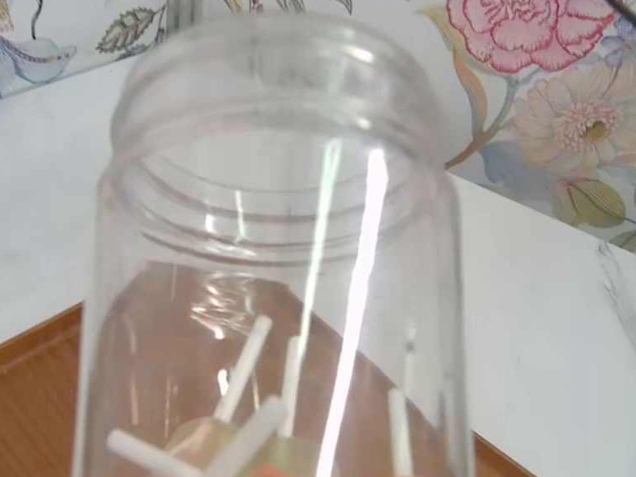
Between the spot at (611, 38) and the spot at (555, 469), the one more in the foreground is the spot at (555, 469).
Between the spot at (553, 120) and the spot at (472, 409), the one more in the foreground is the spot at (472, 409).
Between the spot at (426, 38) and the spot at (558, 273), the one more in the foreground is the spot at (558, 273).
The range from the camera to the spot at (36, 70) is 63 cm.
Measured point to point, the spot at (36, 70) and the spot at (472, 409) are 56 cm apart.
